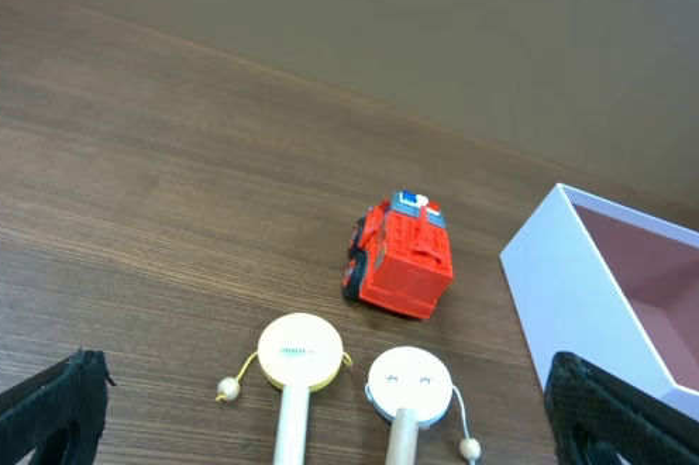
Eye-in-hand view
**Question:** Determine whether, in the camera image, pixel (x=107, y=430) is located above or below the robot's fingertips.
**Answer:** Below

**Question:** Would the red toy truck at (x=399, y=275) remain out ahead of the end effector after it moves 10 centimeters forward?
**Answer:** Yes

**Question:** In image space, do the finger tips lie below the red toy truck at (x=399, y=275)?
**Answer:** Yes

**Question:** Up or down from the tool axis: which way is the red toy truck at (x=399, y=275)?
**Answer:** Down

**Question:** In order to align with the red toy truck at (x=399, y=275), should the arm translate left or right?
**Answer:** Right

